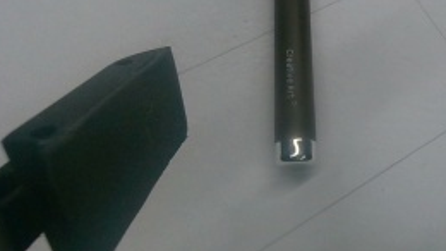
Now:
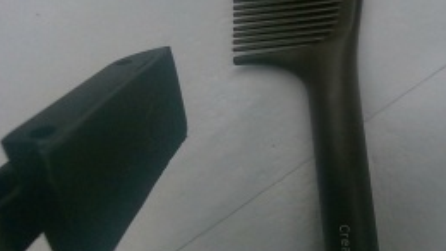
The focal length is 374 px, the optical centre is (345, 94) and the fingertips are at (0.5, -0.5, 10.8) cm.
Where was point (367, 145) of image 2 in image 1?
[311, 28]
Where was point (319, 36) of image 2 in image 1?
out of view
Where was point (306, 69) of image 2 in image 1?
out of view
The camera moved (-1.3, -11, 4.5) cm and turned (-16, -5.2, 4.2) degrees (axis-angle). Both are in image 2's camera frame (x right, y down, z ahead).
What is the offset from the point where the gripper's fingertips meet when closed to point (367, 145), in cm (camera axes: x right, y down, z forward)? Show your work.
In image 1: (311, 28)
Lens distortion: small
With the camera's turn undone = (311, 28) rotated by (16, 5.2, -4.2) degrees = (334, -86)
Parallax in y = -86 − 145 = -231 px
Pixels from centre = -86 − 94 = -180 px
Depth = (focal length × move down − pixels from centre × move ahead) / parallax = (374 × (-11) − (-180) × 4.5) / (-231) = (-4114 − (-810)) / (-231) = -3304 / (-231) = 14.3 cm
Right of the camera = (x − centre x) × depth / focal length = (367 − 345) × 14.3 / 374 = 0.8 cm
Down from the camera = (y − centre y) × depth / focal length = (145 − 94) × 14.3 / 374 = 2.0 cm
From the fingertips = (right, down, depth) − fingertips = (0.8, 2.0, 14.3) − (0.5, -0.5, 10.8) = (0.3, 2.5, 3.5) cm
Would closing now pinch that exact spot? no
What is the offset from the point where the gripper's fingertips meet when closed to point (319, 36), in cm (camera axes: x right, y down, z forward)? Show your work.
In image 1: out of view, so can't triangulate
Depth ≈ 13.4 cm
Right of the camera = (x − centre x) × depth / focal length = (319 − 345) × 13.4 / 374 = -0.9 cm
Down from the camera = (y − centre y) × depth / focal length = (36 − 94) × 13.4 / 374 = -2.1 cm
From the fingertips = (right, down, depth) − fingertips = (-0.9, -2.1, 13.4) − (0.5, -0.5, 10.8) = (-1.4, -1.6, 2.6) cm
Would closing now pinch that exact spot? no
